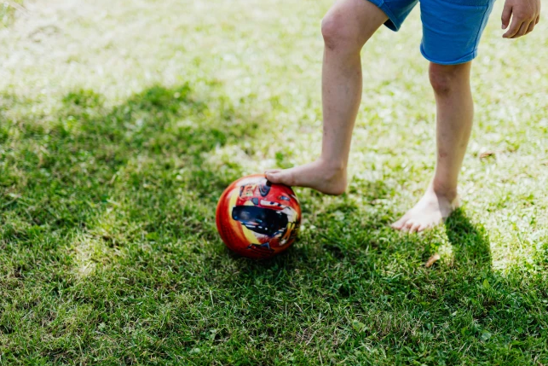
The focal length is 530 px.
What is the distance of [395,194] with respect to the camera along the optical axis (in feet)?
10.4

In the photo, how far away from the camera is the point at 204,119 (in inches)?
156

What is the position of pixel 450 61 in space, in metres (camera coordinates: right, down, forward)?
(0.79, -0.55, 2.35)

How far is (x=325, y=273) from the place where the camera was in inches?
104

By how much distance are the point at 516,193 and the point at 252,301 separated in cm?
162

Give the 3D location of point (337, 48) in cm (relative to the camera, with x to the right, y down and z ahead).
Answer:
(30, -63, 248)

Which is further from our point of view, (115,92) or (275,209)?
(115,92)

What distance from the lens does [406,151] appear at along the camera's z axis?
11.4ft

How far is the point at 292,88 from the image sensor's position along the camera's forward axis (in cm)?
424

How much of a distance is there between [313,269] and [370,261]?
11.6 inches

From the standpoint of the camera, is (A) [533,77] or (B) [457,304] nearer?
(B) [457,304]

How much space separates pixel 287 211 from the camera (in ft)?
8.72

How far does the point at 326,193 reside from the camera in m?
2.88

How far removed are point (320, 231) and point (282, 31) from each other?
277 centimetres

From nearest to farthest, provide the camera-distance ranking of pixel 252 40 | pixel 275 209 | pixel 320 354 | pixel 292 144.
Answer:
pixel 320 354 < pixel 275 209 < pixel 292 144 < pixel 252 40

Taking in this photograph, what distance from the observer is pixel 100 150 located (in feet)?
11.8

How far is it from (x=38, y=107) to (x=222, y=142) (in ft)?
4.82

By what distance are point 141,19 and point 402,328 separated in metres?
4.35

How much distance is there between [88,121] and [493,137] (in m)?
2.85

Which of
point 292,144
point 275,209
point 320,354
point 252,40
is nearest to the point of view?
point 320,354

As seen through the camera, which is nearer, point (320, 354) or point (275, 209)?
point (320, 354)

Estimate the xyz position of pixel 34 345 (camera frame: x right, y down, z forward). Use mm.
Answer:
(-1038, 703, 2321)

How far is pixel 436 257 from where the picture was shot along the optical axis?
8.71 feet
